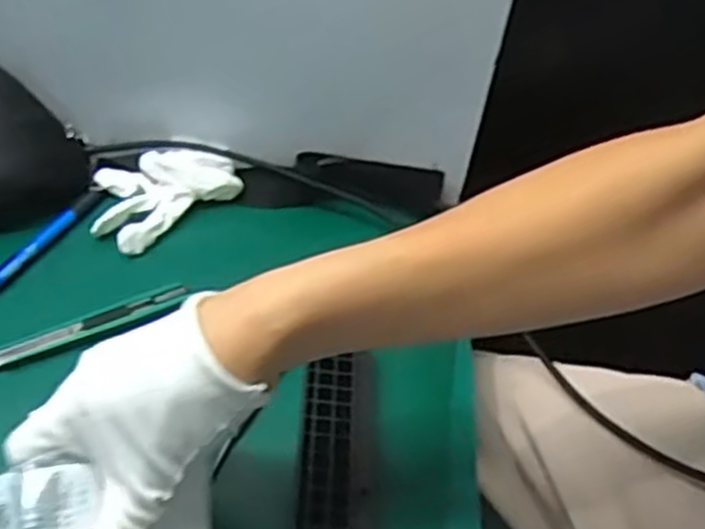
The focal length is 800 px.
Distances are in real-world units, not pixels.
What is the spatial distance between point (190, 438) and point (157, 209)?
0.912 ft

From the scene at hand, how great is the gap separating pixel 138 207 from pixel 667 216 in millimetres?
357

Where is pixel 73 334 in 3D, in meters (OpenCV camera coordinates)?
(-0.173, 0.043, 0.478)

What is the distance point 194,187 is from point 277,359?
0.932 feet

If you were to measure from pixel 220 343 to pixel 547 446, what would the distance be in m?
0.31

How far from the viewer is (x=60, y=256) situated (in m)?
0.53

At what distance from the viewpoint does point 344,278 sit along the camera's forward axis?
322 millimetres

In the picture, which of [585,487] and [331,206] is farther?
[331,206]

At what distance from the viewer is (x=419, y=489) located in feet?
1.42

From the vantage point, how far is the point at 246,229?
58.8 cm

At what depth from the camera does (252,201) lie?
0.60 meters

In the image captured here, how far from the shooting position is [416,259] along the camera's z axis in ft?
1.08

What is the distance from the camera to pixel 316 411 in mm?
442

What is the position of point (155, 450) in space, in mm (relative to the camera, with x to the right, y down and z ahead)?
(-81, 76, 318)

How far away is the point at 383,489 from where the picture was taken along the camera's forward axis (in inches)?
16.67

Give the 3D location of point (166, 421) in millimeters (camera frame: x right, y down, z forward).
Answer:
(-75, 63, 314)

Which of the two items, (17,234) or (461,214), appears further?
(17,234)

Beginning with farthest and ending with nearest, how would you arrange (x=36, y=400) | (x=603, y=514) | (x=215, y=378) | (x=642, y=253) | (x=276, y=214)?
(x=276, y=214)
(x=603, y=514)
(x=36, y=400)
(x=642, y=253)
(x=215, y=378)

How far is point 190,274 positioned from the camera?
0.56m

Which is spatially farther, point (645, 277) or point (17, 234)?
point (17, 234)

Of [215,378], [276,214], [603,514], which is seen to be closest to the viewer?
[215,378]

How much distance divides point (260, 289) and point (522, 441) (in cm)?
29.2
